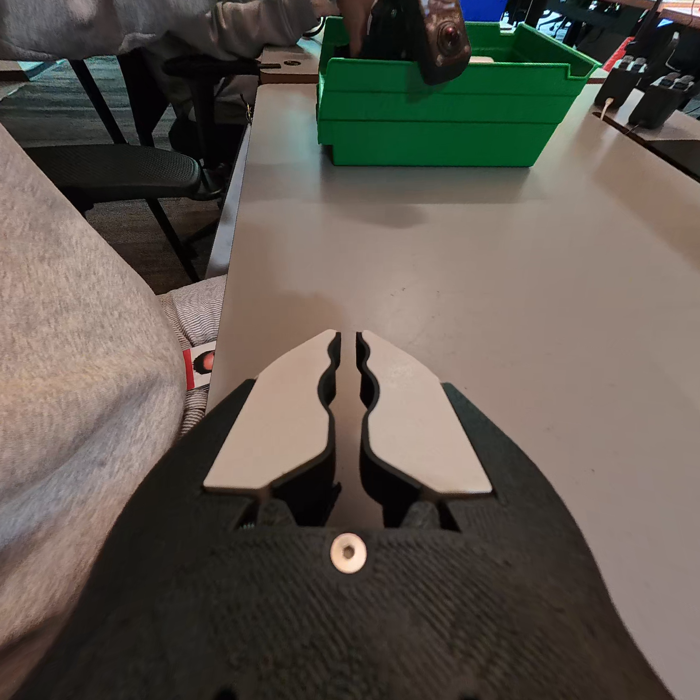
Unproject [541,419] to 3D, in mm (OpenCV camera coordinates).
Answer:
(124, 45, 191)

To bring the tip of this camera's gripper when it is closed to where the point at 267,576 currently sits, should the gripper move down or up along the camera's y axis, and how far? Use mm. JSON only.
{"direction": "down", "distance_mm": 43}

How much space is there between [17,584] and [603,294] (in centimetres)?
43.3

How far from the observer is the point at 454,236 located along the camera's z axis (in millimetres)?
299

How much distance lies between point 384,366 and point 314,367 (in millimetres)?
25

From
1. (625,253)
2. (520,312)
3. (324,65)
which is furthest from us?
(324,65)

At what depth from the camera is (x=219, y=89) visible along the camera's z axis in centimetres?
82.6

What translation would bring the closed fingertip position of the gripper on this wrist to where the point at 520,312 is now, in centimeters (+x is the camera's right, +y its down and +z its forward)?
(14.2, -2.4, 9.8)

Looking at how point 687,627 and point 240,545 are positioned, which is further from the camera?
point 687,627

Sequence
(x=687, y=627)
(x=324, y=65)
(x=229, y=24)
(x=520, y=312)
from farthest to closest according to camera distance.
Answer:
(x=229, y=24) → (x=324, y=65) → (x=520, y=312) → (x=687, y=627)

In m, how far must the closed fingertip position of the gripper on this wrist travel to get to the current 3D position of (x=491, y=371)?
0.12

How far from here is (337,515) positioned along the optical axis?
156 mm

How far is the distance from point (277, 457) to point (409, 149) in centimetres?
40.6

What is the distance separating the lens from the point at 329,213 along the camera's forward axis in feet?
1.04

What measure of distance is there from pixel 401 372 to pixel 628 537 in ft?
0.55

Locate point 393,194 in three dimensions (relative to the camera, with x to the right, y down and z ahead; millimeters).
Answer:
(51, -181, 342)

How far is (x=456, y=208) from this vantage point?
33.0cm

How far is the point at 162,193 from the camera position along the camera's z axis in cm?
30.7

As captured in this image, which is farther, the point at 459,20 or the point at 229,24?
the point at 229,24

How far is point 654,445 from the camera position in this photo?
183 mm

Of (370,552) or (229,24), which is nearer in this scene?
(370,552)

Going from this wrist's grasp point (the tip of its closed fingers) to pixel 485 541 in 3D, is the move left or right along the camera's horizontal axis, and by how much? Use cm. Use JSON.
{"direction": "right", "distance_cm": 2.6}

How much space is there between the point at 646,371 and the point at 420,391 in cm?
22.8

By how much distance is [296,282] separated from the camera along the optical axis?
0.26m

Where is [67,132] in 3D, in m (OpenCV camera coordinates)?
(-1.930, -1.487, 2.008)

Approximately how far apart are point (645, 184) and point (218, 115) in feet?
3.34

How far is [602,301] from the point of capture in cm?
25.3
